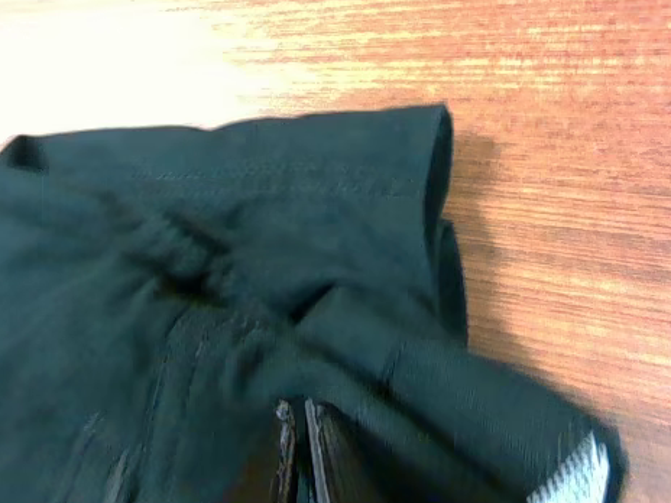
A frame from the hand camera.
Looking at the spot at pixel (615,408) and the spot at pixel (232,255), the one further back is the spot at pixel (232,255).
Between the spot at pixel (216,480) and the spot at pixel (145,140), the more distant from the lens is the spot at pixel (145,140).
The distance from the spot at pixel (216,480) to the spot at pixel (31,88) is 202 millimetres.
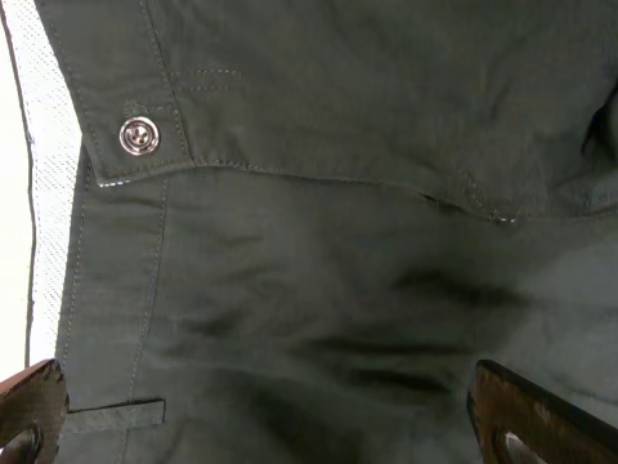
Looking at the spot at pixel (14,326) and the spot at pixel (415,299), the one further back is the spot at pixel (415,299).
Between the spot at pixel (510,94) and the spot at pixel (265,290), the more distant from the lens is the spot at pixel (510,94).
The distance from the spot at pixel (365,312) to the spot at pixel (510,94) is 143 millimetres.
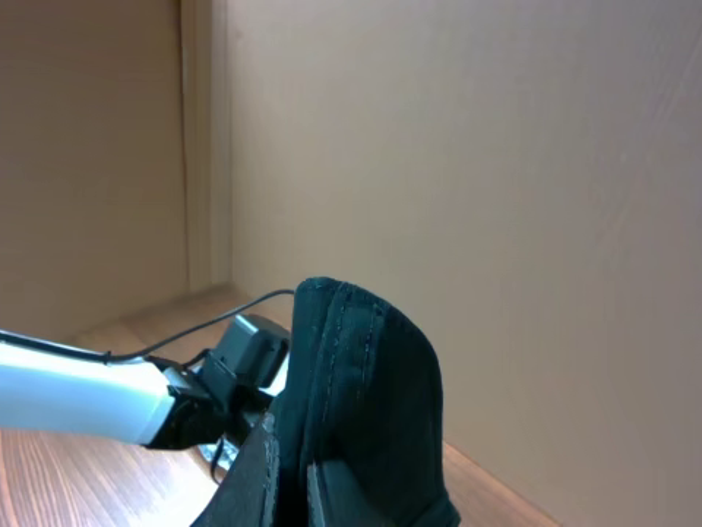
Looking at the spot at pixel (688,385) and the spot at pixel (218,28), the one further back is the spot at pixel (218,28).
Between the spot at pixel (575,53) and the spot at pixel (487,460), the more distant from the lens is the spot at pixel (487,460).
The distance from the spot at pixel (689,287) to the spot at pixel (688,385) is 108 millimetres.
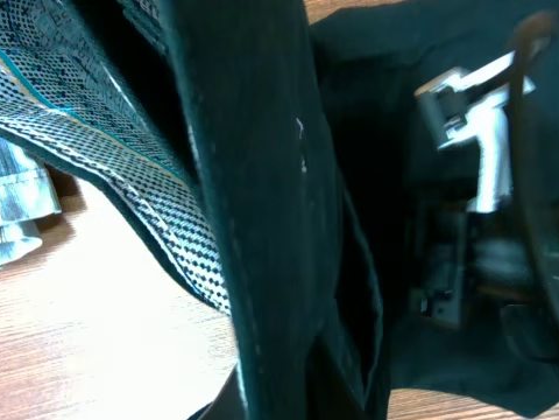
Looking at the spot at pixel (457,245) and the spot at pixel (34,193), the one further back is the spot at pixel (34,193).
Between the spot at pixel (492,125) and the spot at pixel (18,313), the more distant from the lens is the spot at pixel (18,313).
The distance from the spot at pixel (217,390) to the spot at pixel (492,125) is 262 millimetres.
